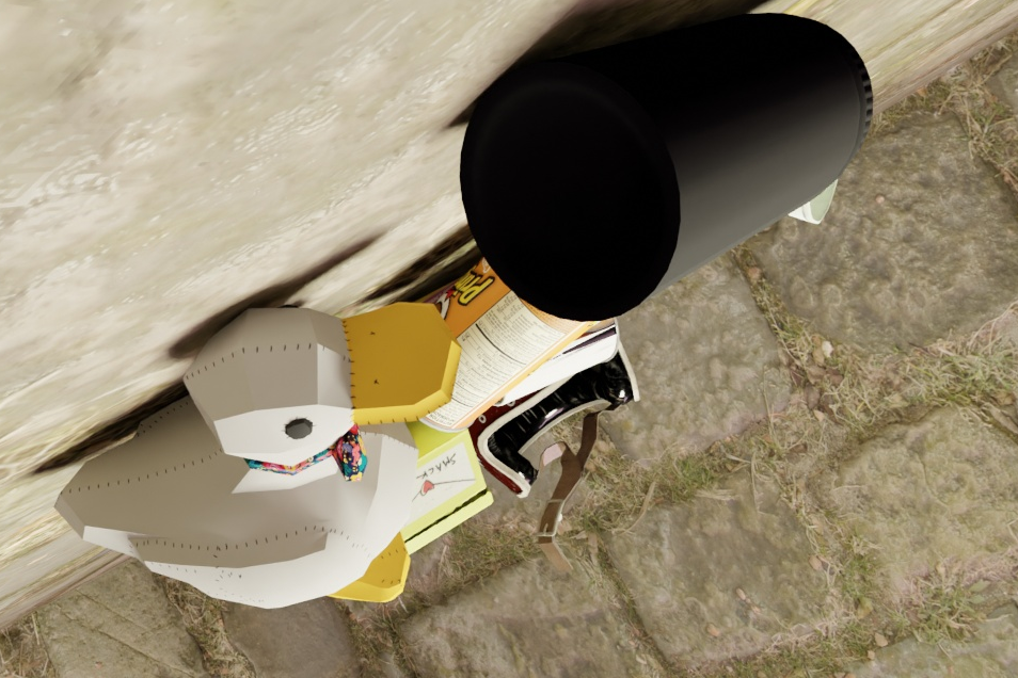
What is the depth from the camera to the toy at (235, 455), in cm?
53.7
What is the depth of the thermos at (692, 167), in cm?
38.5
